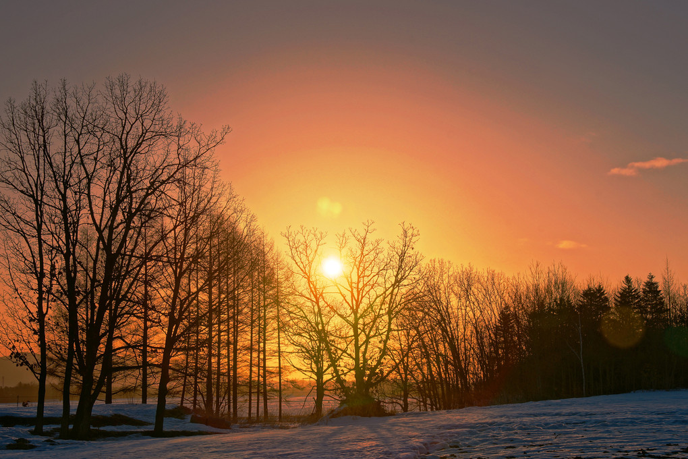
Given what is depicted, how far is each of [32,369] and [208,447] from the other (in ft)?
39.1

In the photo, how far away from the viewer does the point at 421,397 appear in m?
50.8

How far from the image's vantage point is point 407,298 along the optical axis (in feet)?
88.1

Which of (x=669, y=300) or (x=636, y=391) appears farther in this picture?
(x=669, y=300)

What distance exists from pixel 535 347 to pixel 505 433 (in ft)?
139

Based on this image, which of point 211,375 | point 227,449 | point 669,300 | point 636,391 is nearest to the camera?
point 227,449

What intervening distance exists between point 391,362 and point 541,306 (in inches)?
1006

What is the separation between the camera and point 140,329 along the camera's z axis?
1096 inches

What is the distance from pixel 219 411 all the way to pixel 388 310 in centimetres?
1426

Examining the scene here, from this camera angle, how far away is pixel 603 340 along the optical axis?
48.5 m

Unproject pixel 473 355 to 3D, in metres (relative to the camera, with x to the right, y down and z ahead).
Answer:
(14.19, 13.75, 51.47)

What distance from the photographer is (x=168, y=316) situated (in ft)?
60.0

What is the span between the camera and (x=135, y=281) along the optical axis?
18.2 meters

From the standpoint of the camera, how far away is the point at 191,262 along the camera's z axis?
59.2ft

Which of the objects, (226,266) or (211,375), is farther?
(211,375)

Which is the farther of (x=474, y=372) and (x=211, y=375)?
(x=474, y=372)

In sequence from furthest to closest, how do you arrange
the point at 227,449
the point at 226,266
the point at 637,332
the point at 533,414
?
1. the point at 637,332
2. the point at 226,266
3. the point at 533,414
4. the point at 227,449

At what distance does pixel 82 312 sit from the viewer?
826 inches

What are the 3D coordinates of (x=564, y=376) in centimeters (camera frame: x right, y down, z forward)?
(2249, 1505, 4809)

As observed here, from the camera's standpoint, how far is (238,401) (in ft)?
135

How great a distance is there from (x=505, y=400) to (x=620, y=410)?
29.3 metres

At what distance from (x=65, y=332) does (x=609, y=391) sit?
150ft

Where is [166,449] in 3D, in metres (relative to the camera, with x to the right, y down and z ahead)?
(-4.11, 5.08, 10.89)
